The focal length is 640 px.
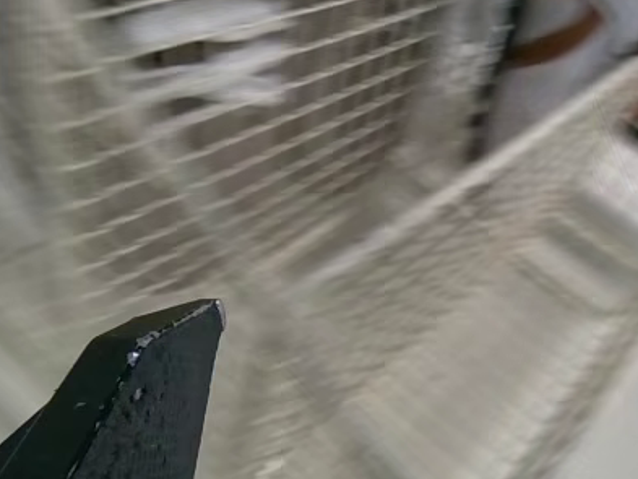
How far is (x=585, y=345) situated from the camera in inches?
12.32

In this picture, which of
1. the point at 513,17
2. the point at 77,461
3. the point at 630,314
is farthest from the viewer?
the point at 630,314

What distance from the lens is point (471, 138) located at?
267 millimetres

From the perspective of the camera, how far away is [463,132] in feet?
0.88

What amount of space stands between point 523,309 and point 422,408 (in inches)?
3.50

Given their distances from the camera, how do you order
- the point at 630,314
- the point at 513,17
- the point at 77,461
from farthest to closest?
1. the point at 630,314
2. the point at 513,17
3. the point at 77,461

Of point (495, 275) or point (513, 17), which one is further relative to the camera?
point (495, 275)

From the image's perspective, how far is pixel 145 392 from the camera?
2.90 inches

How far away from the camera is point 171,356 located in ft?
0.27

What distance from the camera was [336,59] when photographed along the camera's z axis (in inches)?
9.24

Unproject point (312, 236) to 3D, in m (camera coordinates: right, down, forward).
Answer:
(-0.003, -0.001, 0.324)

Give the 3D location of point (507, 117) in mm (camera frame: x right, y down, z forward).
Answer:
(77, -49, 256)

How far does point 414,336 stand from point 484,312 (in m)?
0.05

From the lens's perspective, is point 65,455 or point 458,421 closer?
point 65,455

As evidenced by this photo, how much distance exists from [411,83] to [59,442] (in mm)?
233

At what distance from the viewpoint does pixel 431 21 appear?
0.25m

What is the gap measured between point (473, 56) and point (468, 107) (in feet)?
0.07

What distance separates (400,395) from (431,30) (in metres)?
0.15

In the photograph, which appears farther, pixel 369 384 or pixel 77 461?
pixel 369 384

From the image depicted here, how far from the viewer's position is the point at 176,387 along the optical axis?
8.3 cm

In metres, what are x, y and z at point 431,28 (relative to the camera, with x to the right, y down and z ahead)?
(0.044, -0.082, 0.248)

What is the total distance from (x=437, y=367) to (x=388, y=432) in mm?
44

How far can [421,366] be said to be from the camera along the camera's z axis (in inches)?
11.31
